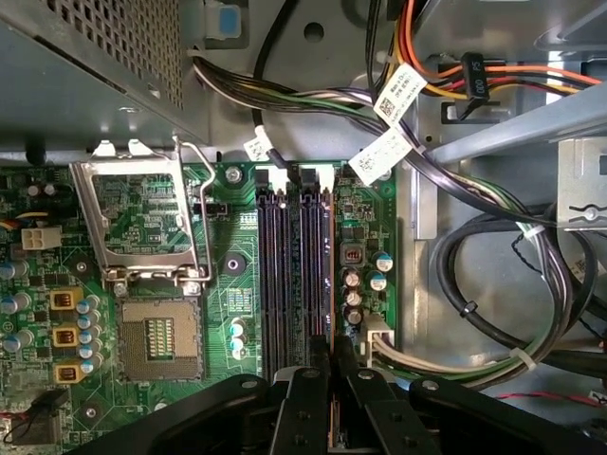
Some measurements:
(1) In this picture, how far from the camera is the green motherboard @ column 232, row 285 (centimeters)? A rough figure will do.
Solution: approximately 19cm
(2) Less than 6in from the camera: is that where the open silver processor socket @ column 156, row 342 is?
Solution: no
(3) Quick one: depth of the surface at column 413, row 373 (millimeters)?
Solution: approximately 152mm
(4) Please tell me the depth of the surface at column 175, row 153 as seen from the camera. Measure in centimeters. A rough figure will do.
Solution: approximately 15cm
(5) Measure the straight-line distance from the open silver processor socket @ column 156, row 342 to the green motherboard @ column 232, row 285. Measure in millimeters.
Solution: approximately 48mm
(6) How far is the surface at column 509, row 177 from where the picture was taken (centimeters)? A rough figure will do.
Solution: approximately 19cm
